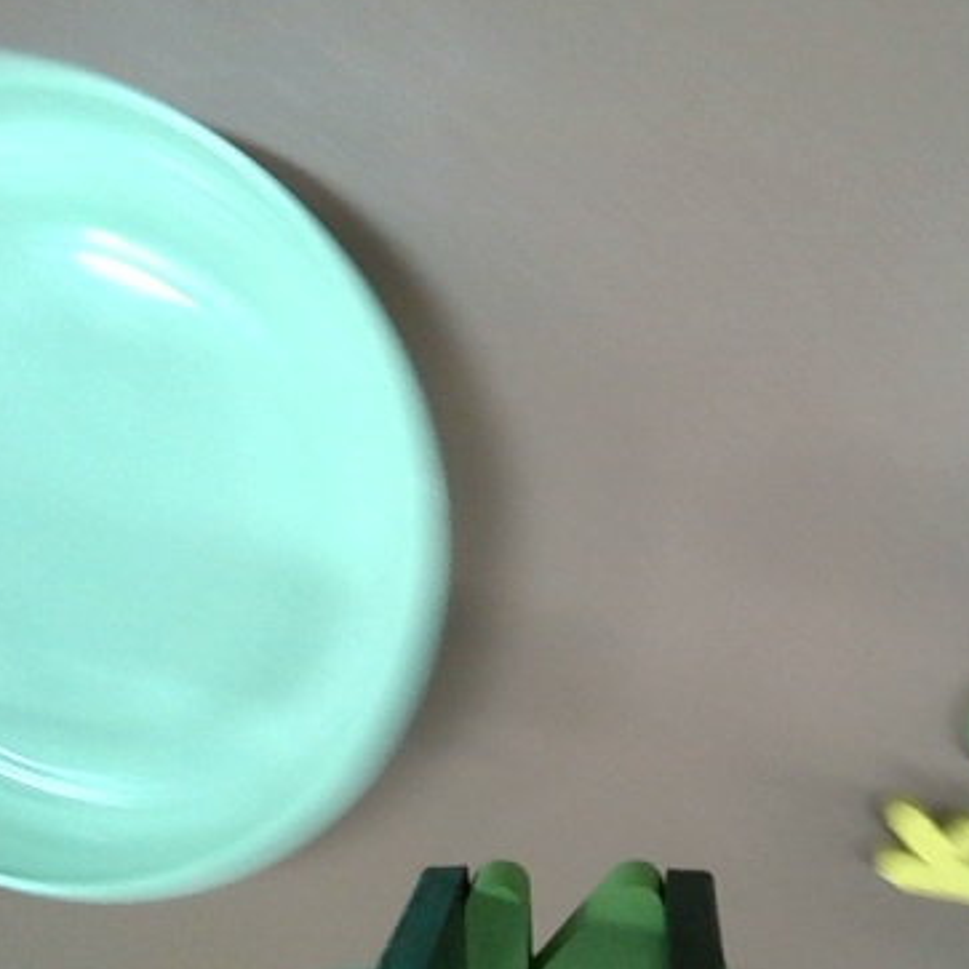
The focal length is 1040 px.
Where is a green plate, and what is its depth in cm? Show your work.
Position in the image: (105, 497)
Opposite edges: (106, 78), (106, 898)
Apparent size = 898 - 78 = 820 px
Physical size ≈ 19.5 cm
Distance from the camera = focal length * physical size / apparent size = 1040 * 19.5 / 820 = 24.7 cm
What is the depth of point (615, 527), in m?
0.257
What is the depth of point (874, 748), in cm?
26.3
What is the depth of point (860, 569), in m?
0.253
